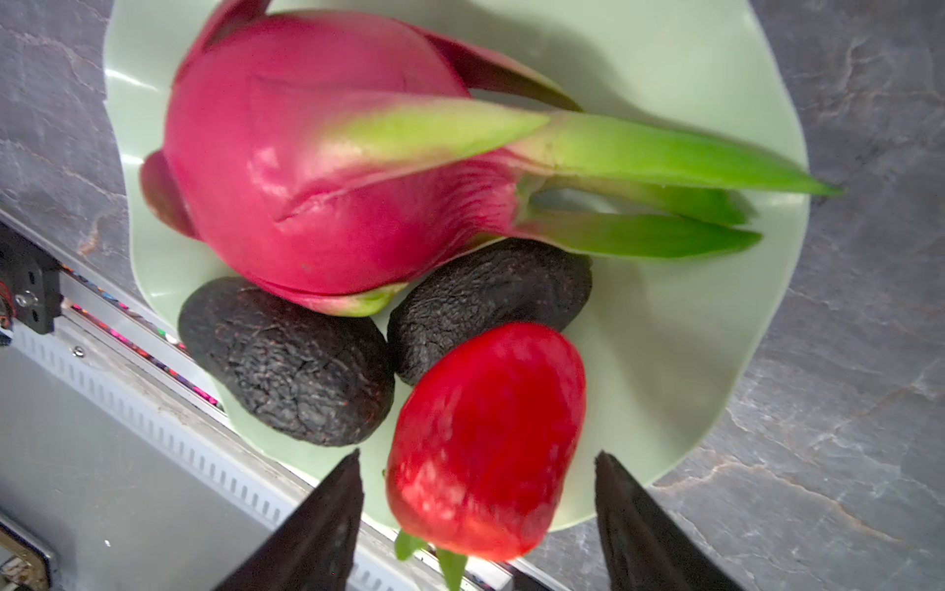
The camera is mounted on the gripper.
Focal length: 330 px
### If you compare how far the magenta dragon fruit at (316, 169) and the red strawberry at (486, 435) are from the gripper's fingertips, which one is farther?
magenta dragon fruit

### Given the pale green fruit bowl at (665, 357), is the magenta dragon fruit at (316, 169) left or right of it in the image?
left

### Picture-wise, is the magenta dragon fruit at (316, 169) up or down from the pale green fruit bowl at (665, 357)?
up

### Advancing 11 mm: do the gripper fingertips stop short of the pale green fruit bowl at (665, 357)? True or false?
true

